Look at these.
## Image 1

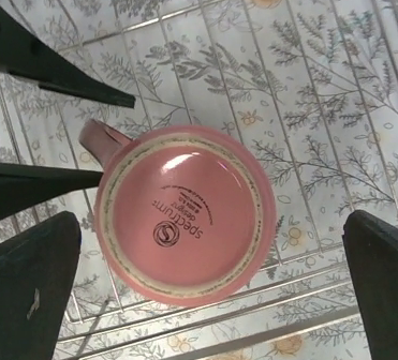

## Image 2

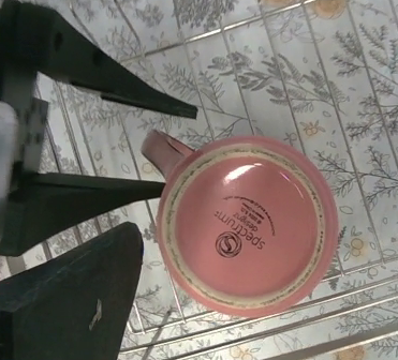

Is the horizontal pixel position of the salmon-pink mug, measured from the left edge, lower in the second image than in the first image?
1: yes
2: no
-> 2
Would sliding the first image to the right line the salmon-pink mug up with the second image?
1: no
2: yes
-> 2
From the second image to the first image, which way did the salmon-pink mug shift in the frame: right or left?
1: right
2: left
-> 2
